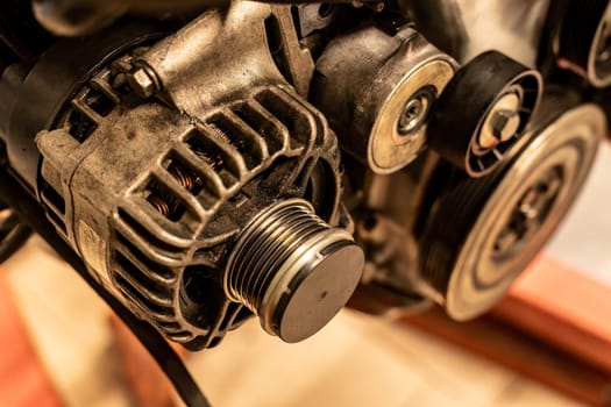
Prompt: Tell me the distance from the viewpoint to the alternator housing. In mm, please. Return JSON.
Response: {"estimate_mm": 533}

Prompt: i need the depth for the pulley wheel @ column 509, row 209
In mm, please. Return JSON.
Response: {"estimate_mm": 710}

Prompt: Estimate how far the pulley wheel @ column 509, row 209 lies from the alternator housing @ column 180, row 183 in the physical scene. In mm, please. Return JSON.
Response: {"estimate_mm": 253}

Prompt: Let me know the depth of point column 368, row 113. In mm, please. Return JSON.
Response: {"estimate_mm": 585}

Prompt: For this image, determine the depth of point column 275, row 15. In mm, please. Return JSON.
Response: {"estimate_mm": 561}

Prompt: In this picture, how far from the camera is point column 339, row 112 in mm? Return JSON.
Response: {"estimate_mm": 596}

Prompt: Point column 368, row 113 from point column 376, row 293, distance in mm? Return JSON.
Response: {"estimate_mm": 225}

